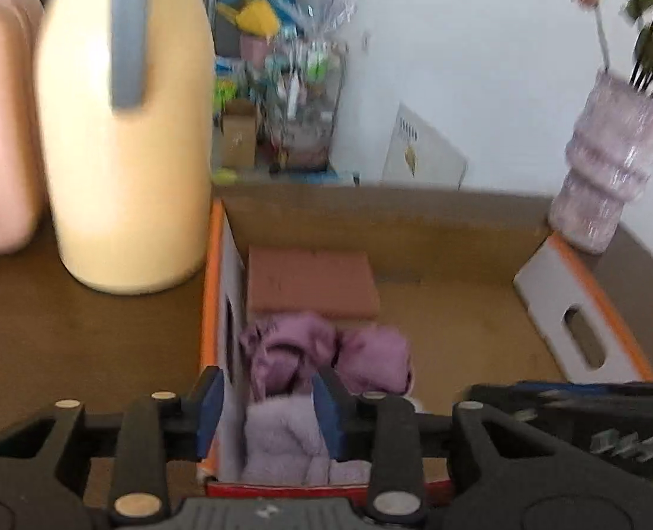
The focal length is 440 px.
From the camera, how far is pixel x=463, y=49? I'd say 112.9 centimetres.
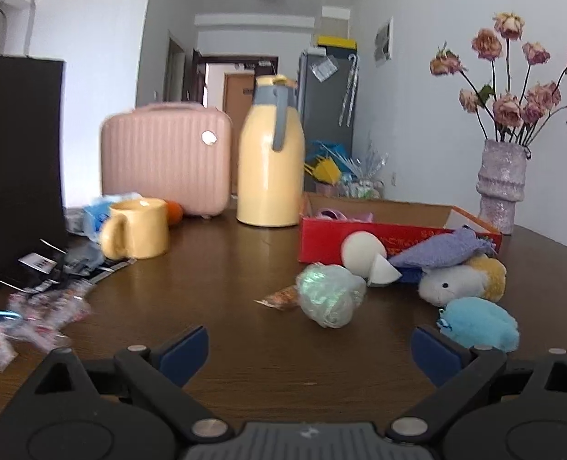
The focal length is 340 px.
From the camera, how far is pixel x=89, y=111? I'd say 259.0 centimetres.
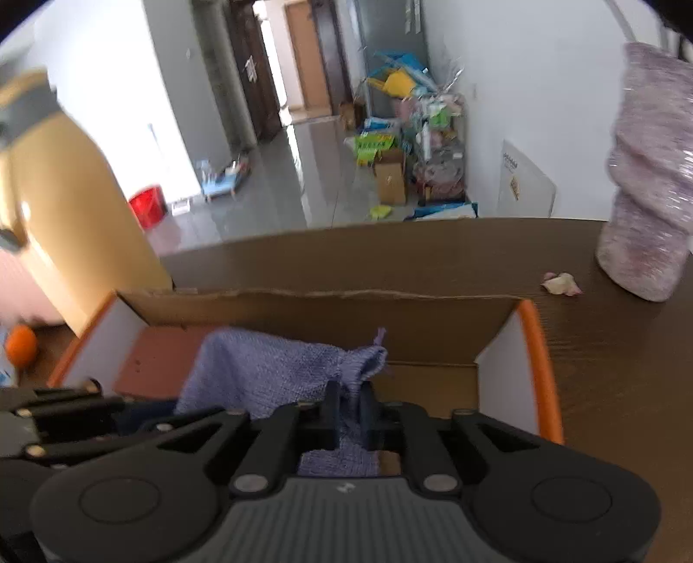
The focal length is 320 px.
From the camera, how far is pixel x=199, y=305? I'd say 23.0 centimetres.
